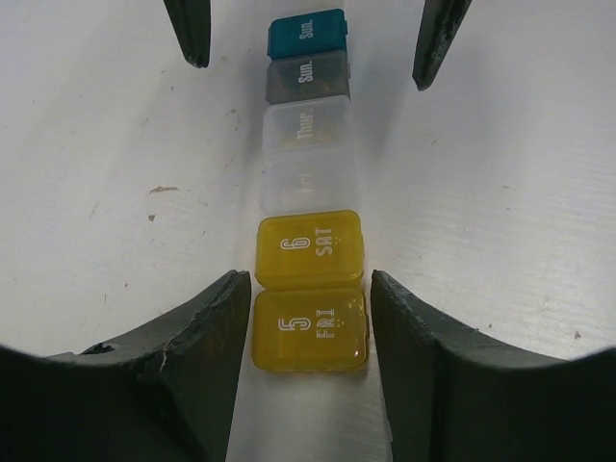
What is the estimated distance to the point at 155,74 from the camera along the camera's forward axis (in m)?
0.232

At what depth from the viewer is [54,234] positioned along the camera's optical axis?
20.0 centimetres

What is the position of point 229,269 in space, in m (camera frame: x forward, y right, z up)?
(0.172, -0.036, -0.016)

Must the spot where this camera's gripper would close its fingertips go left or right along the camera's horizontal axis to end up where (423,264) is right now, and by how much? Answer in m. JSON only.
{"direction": "right", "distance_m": 0.047}

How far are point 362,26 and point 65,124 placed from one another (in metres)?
0.189

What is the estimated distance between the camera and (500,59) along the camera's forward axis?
0.187 meters

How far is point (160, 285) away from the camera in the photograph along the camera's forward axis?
175 mm

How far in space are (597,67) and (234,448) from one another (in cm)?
23.0

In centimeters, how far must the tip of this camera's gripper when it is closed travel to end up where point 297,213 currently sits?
2.7

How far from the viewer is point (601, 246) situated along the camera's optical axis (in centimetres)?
14.4

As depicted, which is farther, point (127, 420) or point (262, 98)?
point (262, 98)

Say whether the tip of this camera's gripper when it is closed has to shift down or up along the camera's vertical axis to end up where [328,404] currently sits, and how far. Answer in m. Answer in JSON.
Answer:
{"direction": "down", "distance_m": 0.046}

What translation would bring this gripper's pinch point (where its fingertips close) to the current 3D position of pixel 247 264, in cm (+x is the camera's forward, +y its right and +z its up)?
(2.1, -2.7, 0.5)

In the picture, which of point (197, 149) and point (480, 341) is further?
point (197, 149)

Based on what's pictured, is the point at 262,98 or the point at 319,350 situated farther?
the point at 262,98

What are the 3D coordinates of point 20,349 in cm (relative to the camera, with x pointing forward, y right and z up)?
(17.8, -13.7, -5.5)

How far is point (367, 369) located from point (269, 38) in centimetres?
16.5

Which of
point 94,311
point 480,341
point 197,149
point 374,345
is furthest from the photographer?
point 197,149

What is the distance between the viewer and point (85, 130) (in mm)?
225

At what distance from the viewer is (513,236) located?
0.152 meters

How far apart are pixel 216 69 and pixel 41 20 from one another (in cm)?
16.7

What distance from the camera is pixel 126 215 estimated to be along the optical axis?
0.195 m

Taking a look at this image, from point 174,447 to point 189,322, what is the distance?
0.027 meters

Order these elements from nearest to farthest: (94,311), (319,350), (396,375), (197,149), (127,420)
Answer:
(127,420) < (396,375) < (319,350) < (94,311) < (197,149)

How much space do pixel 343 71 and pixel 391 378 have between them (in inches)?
5.32

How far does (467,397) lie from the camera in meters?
0.056

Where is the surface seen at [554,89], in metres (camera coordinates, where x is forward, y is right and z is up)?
(0.174, 0.115, 0.068)
